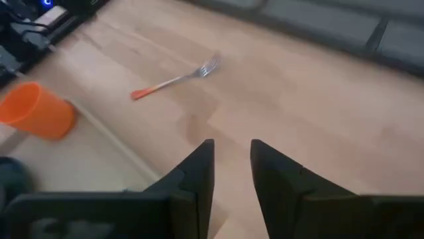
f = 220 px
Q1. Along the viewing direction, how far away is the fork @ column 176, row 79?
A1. around 44.4 cm

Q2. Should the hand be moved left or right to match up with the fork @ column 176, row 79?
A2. left

